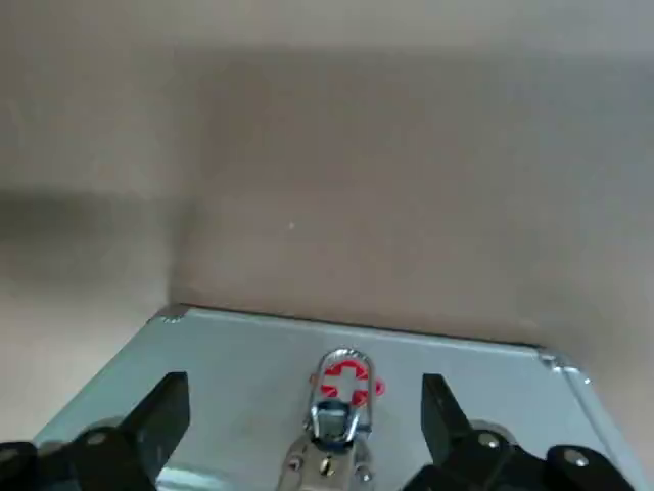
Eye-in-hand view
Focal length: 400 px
fingertip-to-metal latch distance ... 3.0 centimeters
